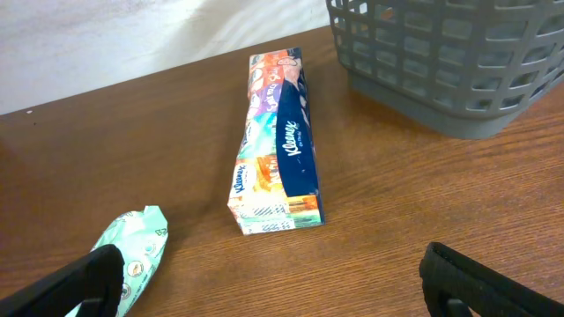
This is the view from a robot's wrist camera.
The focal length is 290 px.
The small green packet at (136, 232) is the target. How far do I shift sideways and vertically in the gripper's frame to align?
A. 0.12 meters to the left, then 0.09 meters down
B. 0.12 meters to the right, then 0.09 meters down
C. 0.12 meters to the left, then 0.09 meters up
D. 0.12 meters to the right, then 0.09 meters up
A. 0.12 meters to the left, then 0.09 meters down

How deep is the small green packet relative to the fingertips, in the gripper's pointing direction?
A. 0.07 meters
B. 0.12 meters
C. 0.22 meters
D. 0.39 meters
B. 0.12 meters

